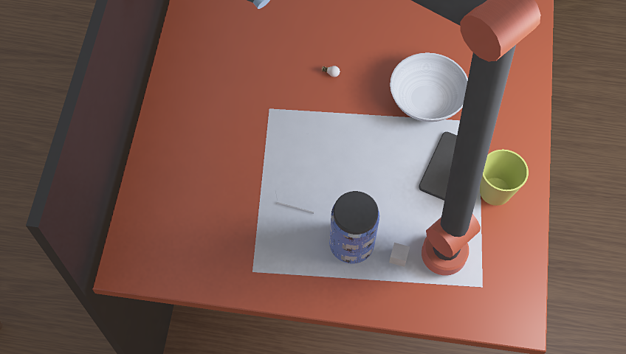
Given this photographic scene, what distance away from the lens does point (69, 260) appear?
153.5 centimetres

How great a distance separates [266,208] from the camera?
5.630 feet

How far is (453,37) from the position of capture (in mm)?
1903

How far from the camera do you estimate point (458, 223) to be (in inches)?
58.72

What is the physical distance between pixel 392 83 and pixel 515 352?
1051 millimetres

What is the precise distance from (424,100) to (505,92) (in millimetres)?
173

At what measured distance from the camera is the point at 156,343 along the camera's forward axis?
235.0 centimetres

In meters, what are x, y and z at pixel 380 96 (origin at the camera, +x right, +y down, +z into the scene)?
(0.141, -0.169, 1.835)

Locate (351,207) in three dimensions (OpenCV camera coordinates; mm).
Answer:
(67, 54, 1551)

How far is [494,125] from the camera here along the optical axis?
1247mm

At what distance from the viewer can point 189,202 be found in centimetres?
172.1

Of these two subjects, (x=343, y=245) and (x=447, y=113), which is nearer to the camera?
(x=343, y=245)

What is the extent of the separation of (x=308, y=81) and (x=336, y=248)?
0.404 meters

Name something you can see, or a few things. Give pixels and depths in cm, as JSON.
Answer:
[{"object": "block", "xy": [399, 254], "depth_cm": 164.2}, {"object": "bowl", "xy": [429, 87], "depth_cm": 184.0}]

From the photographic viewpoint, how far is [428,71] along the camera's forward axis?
6.042ft

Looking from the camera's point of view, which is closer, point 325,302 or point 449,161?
point 325,302

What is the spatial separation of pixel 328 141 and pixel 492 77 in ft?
2.259

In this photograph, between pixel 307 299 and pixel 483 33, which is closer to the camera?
pixel 483 33
